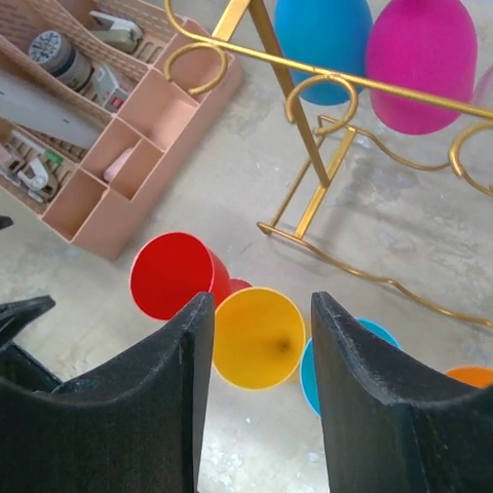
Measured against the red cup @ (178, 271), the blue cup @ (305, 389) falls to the right in the image.
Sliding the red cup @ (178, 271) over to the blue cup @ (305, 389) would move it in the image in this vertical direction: down.
